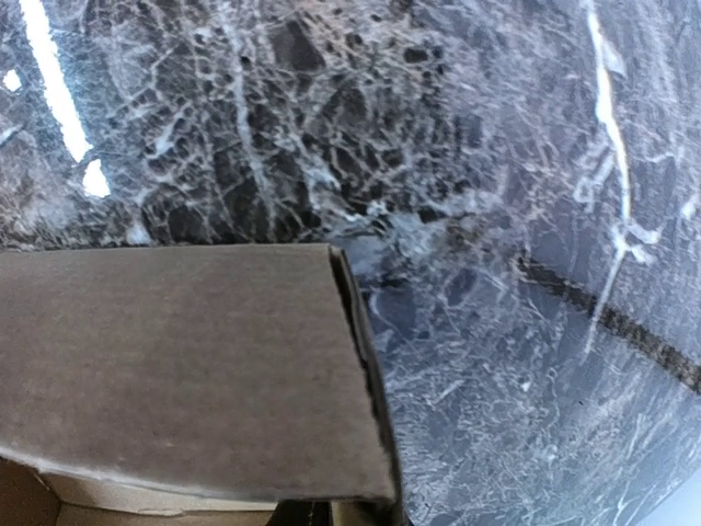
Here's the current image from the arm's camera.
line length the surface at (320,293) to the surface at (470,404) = 8cm.
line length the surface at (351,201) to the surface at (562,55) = 7cm.
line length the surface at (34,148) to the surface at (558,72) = 13cm.
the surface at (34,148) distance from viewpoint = 6cm.
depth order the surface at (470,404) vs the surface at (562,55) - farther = The surface at (470,404).
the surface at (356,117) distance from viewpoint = 8cm.
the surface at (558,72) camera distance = 8cm.
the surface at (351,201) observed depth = 8cm.
